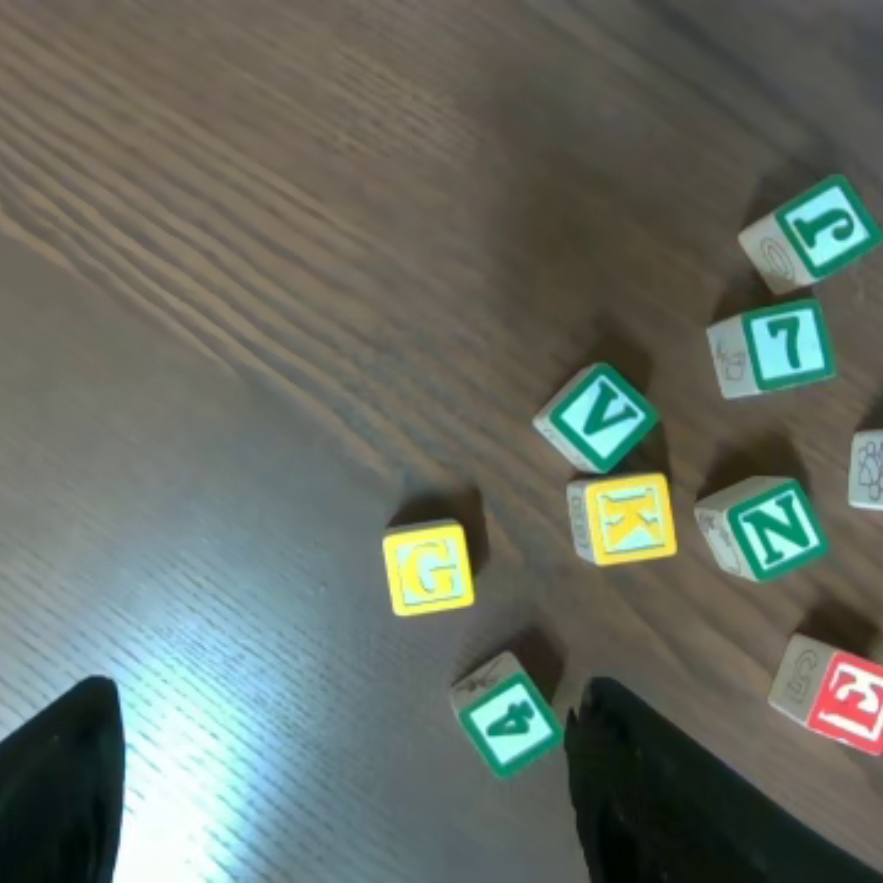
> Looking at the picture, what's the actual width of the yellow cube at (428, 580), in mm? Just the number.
29
